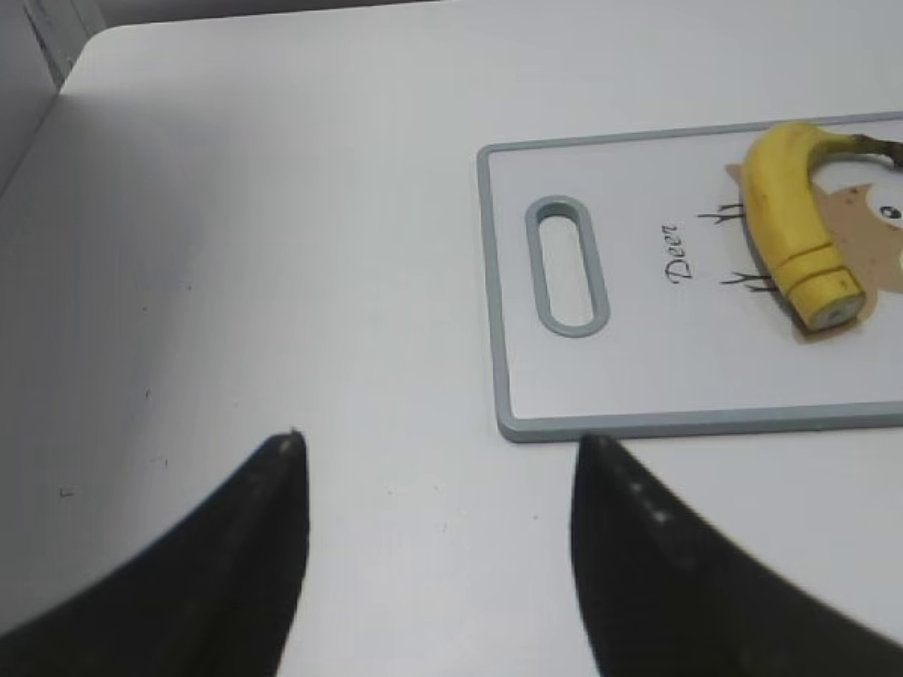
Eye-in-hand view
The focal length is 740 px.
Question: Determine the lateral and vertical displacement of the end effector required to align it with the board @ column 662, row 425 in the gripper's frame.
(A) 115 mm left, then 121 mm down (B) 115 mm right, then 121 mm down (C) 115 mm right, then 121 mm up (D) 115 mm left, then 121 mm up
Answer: B

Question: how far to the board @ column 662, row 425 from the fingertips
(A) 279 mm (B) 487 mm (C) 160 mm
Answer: A

